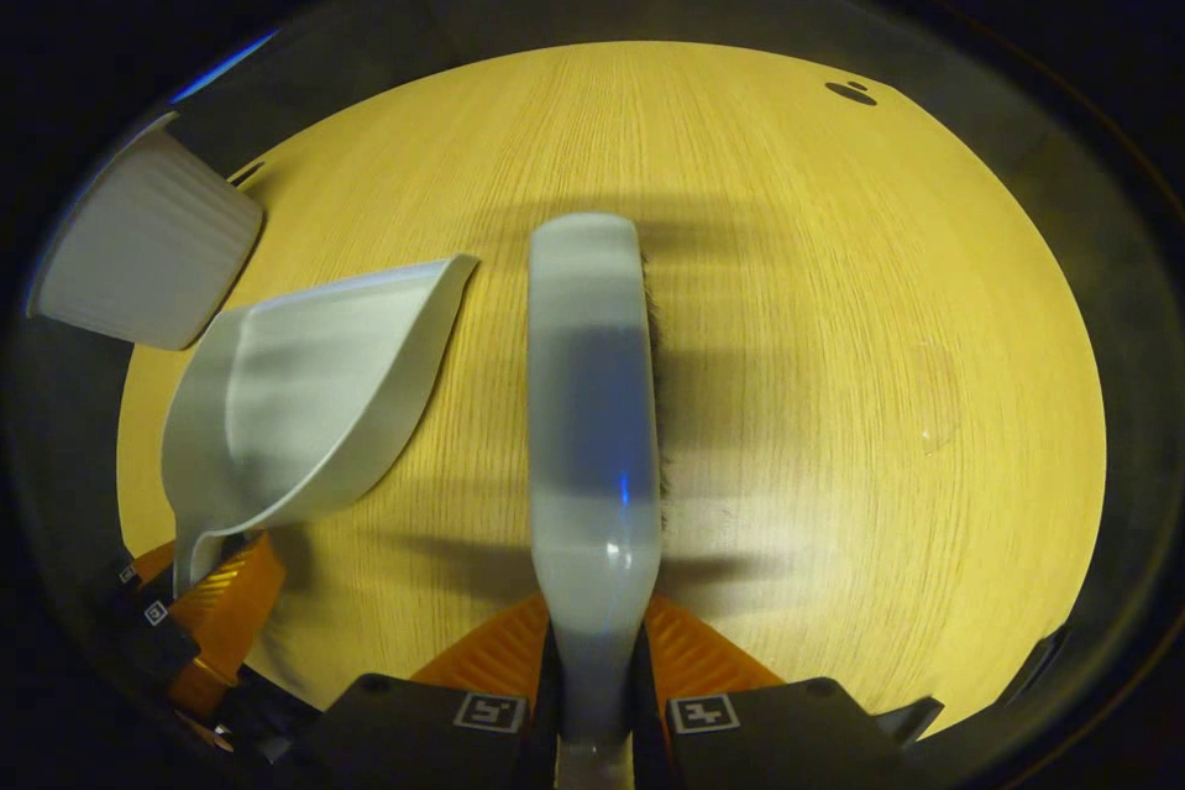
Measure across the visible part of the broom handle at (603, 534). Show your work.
True size ≈ 3.6 cm
Edge pixels: (532, 537), (660, 533)
Size in pixels = √((660 - 532)² + (537 - 533)²) = 128 px
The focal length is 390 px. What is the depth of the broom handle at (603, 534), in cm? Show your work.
Distance from the camera = focal length · true size / size in pixels = 390 · 3.6 / 128 = 11.0 cm
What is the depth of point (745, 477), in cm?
13.8
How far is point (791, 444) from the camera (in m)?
0.136
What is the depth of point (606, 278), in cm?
11.7
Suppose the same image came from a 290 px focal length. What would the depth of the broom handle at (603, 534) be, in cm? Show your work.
Distance from the camera = focal length · true size / size in pixels = 290 · 3.6 / 128 = 8.2 cm
